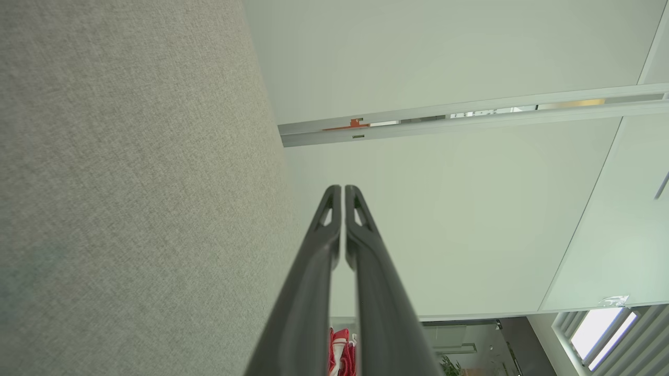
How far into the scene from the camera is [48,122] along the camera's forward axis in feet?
0.388

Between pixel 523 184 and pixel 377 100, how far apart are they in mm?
533

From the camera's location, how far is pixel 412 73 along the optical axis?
65.3cm

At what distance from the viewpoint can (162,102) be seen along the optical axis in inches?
7.29

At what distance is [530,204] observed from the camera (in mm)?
816

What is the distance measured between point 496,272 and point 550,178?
1.417 feet

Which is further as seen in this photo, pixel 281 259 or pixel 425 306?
pixel 425 306

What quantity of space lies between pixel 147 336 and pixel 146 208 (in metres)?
0.083

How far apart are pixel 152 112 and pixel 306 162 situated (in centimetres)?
64.1

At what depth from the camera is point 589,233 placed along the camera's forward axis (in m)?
0.859

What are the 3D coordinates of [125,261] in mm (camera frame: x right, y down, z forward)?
(-127, 50, 150)

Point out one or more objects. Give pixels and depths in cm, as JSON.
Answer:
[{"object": "garment", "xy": [342, 352], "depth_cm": 63.7}]

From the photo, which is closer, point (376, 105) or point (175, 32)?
point (175, 32)

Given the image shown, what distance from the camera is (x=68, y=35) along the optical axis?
0.128 m

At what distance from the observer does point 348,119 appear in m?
0.734

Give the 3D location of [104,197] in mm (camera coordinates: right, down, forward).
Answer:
(-131, 10, 141)

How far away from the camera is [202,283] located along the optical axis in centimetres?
21.0

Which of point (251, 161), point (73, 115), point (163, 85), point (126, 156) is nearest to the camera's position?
point (73, 115)
